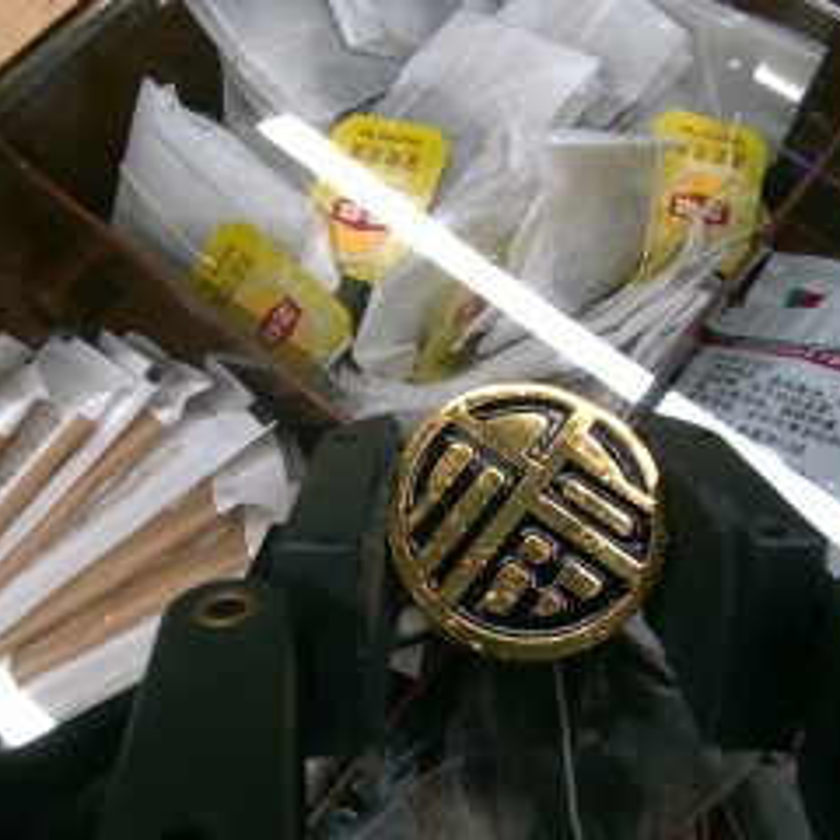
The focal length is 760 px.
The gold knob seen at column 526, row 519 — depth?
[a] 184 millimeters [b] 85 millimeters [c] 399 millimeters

b

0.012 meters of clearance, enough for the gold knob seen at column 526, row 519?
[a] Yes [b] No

b

